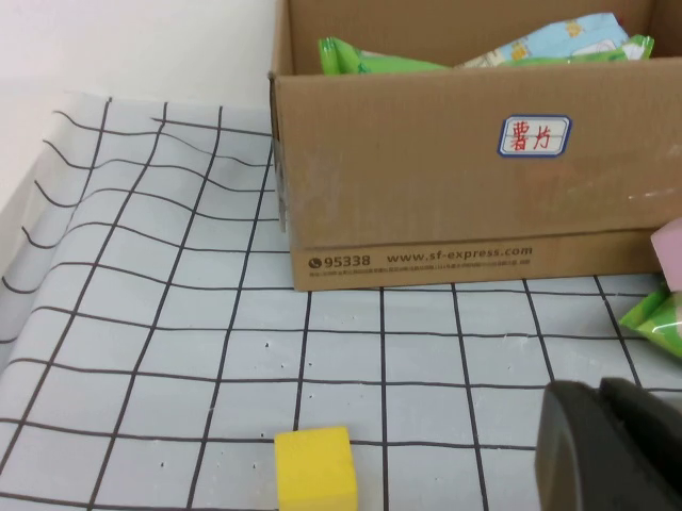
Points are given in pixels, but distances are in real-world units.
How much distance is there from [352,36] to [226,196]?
17.1 cm

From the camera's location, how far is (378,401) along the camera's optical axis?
1.183 ft

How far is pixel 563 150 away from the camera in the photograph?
0.37m

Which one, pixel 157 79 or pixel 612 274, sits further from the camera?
pixel 157 79

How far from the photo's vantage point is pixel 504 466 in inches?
12.94

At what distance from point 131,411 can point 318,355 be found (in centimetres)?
11.0

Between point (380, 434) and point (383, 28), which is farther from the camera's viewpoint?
point (383, 28)

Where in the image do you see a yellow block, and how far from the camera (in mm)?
(314, 468), 295 mm

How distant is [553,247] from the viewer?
1.366 feet

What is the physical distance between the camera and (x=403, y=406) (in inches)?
14.11

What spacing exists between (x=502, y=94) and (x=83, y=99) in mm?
402

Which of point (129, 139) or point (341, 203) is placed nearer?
point (341, 203)

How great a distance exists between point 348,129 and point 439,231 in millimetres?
95

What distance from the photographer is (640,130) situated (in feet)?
1.19

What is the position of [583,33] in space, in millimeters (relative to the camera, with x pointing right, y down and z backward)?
(180, -169, -474)

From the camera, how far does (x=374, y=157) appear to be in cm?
36.4

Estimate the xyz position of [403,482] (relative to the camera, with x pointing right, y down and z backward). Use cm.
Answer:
(3.3, 10.9, -32.3)

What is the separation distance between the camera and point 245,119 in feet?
1.94
